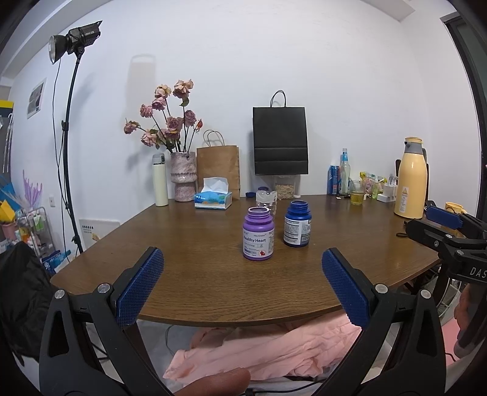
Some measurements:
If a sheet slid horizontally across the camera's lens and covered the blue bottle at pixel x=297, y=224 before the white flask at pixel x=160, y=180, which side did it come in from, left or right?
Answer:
right
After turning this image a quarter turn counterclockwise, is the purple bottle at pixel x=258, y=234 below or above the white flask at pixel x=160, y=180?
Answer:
above
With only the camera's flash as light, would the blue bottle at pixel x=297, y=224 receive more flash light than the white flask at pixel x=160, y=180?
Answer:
yes
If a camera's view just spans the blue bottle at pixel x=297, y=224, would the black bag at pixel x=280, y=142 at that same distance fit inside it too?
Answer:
no
